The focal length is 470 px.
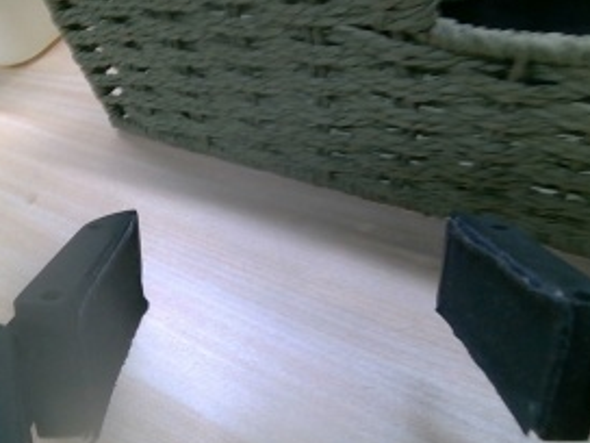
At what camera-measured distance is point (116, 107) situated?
0.698 feet

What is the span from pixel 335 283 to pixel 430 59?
7.6cm

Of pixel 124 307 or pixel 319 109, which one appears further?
pixel 319 109

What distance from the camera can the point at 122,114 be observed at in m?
0.22

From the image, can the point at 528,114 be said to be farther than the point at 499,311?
Yes

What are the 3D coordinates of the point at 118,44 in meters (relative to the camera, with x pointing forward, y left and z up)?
(0.175, 0.069, 0.069)

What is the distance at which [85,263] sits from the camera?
0.242 ft

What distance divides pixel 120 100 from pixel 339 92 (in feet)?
0.36

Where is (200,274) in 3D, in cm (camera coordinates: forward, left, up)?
(17.1, 3.5, -1.9)

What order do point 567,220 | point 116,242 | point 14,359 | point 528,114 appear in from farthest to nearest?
point 567,220 → point 528,114 → point 116,242 → point 14,359

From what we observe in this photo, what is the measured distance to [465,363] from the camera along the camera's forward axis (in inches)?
5.58

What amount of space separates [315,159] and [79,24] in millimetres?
107

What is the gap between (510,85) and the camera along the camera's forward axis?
0.12 meters

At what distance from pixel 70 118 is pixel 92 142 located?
0.094ft

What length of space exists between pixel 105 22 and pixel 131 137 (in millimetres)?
63

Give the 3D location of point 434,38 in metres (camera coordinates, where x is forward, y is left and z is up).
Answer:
(0.119, -0.034, 0.046)

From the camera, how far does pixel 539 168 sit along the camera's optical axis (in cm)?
13.6

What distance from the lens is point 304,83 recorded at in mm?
149

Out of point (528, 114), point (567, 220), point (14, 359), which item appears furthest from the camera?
point (567, 220)

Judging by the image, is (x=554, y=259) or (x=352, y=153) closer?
(x=554, y=259)

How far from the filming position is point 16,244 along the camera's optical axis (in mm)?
192

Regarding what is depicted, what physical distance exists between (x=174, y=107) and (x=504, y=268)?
0.15m

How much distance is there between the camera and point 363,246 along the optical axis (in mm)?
169
